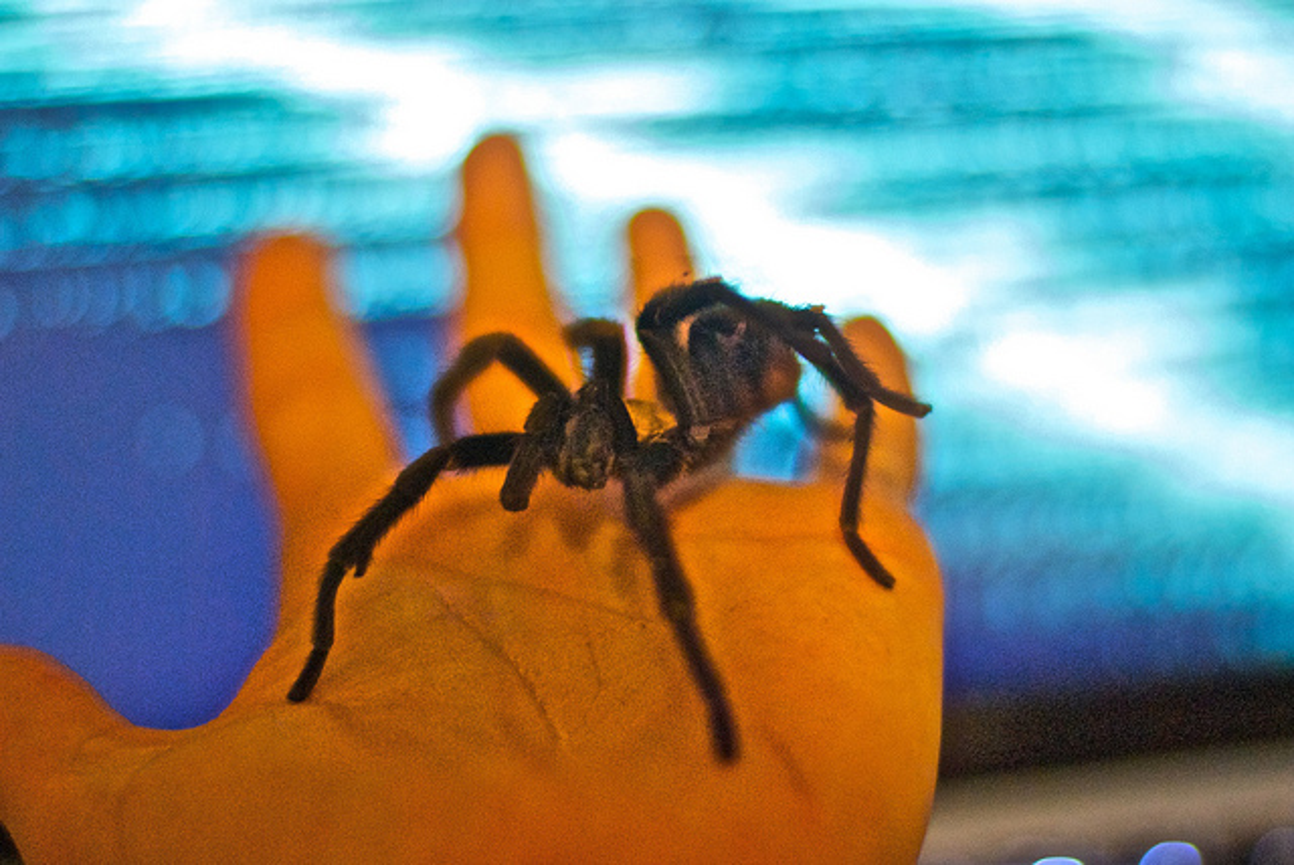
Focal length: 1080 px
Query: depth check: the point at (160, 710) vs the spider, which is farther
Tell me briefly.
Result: The more distant is the point at (160, 710).
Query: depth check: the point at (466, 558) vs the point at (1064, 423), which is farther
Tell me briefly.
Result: The more distant is the point at (1064, 423).
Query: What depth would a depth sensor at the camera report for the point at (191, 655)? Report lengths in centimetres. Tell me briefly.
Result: Approximately 18.4 cm.
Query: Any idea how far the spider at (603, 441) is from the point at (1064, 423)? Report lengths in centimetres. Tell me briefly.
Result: It's about 10.2 cm.
